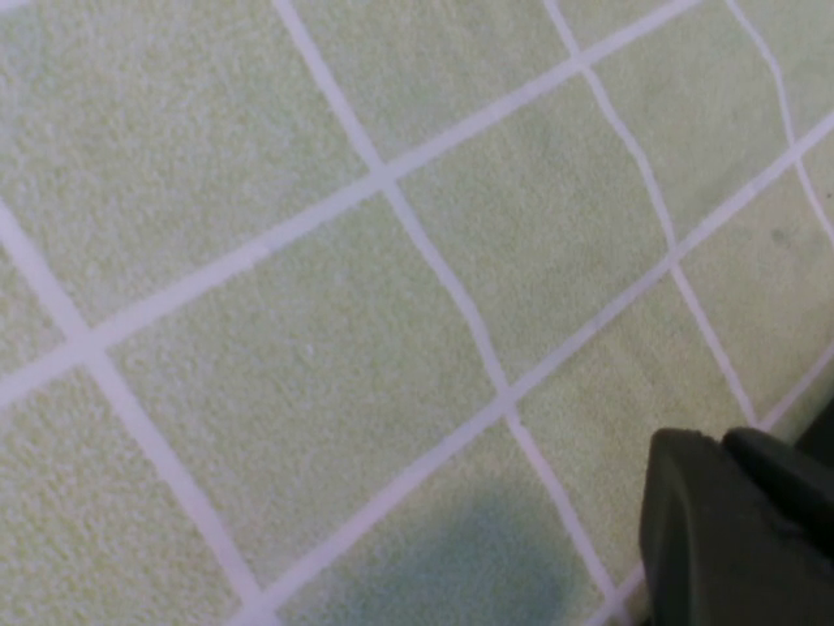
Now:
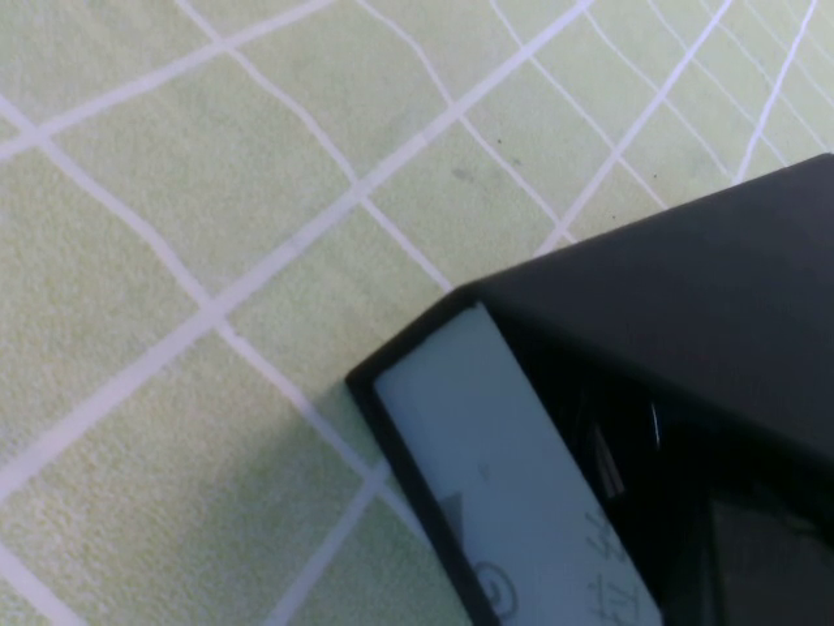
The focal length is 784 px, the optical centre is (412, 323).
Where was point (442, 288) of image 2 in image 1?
[728, 382]
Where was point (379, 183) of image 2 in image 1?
[695, 247]
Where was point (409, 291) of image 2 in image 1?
[694, 383]
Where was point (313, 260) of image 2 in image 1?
[610, 341]
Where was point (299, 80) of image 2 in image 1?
[645, 110]
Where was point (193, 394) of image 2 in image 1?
[473, 490]
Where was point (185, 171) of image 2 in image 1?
[513, 228]
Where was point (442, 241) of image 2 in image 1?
[740, 323]
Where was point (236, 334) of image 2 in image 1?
[523, 425]
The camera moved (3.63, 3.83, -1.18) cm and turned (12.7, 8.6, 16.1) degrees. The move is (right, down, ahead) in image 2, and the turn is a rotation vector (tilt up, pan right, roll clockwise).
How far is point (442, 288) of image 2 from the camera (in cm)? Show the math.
Match in image 1: (728, 382)
Lens distortion: small
Without the rotation = (728, 382) rotated by (-12.7, -8.6, -16.1) degrees = (634, 479)
Disparity in x = 634 − 442 = 192 px
Pixels from centre = 634 − 412 = 222 px
Depth = (focal length × move right − pixels from centre × move ahead) ÷ disparity = (784 × 3.63 − 222 × (-1.18)) ÷ 192 = (2845.92 − (-261.96)) ÷ 192 = 3107.88 ÷ 192 = 16.2 cm
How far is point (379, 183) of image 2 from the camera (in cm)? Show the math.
Match in image 1: (695, 247)
Lens distortion: small
Without the rotation = (695, 247) rotated by (-12.7, -8.6, -16.1) degrees = (561, 363)
Disparity in x = 561 − 379 = 182 px
Pixels from centre = 561 − 412 = 149 px
Depth = (focal length × move right − pixels from centre × move ahead) ÷ disparity = (784 × 3.63 − 149 × (-1.18)) ÷ 182 = (2845.92 − (-175.82)) ÷ 182 = 3021.74 ÷ 182 = 16.6 cm
